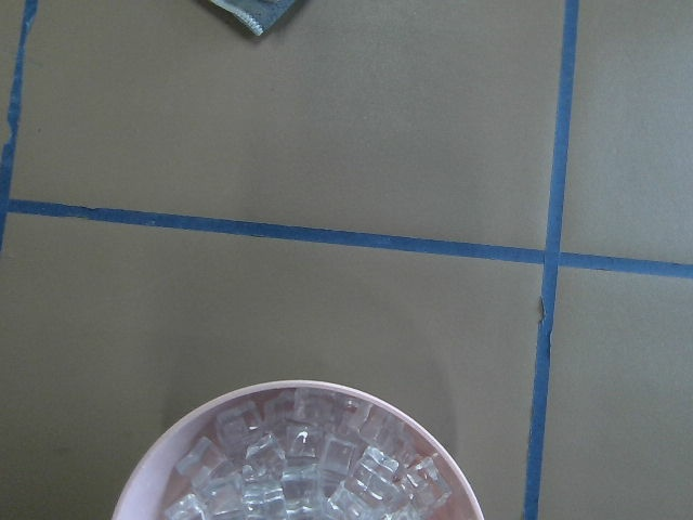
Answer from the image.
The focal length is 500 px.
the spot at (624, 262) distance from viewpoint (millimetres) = 359
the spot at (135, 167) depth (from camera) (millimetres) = 368
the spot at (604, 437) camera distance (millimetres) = 353
